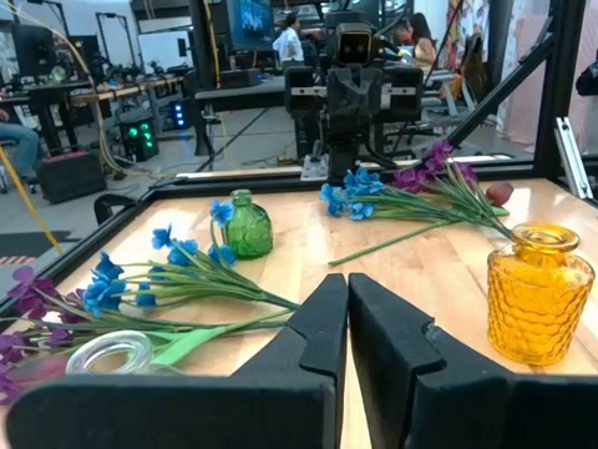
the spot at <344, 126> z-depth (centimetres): 68
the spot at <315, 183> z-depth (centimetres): 75
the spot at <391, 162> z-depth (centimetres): 74
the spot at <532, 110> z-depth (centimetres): 385
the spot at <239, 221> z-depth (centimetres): 51
